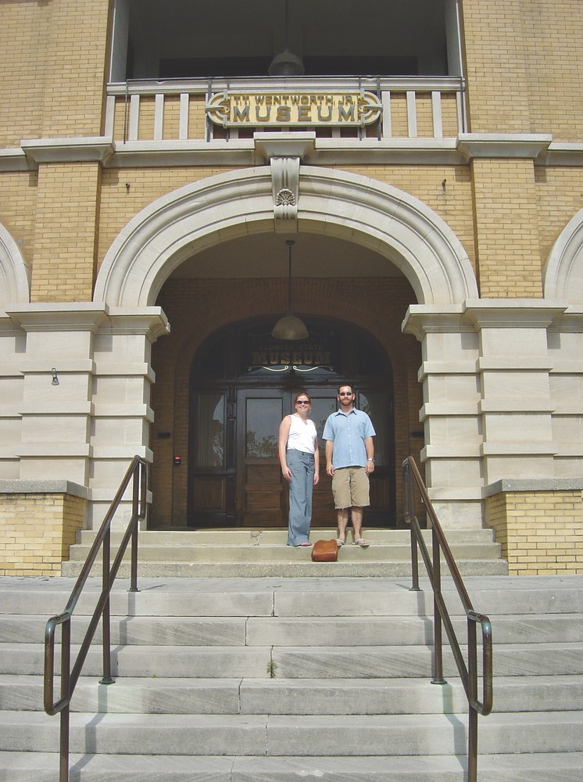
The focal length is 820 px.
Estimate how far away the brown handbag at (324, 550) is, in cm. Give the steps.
Endpoints: (311, 550), (338, 550)
Real size ~ 26.4 cm
Apparent size = 338 - 311 = 27 px
Depth = focal length * real size / apparent size = 820 * 26.4 / 27 = 801.8 cm
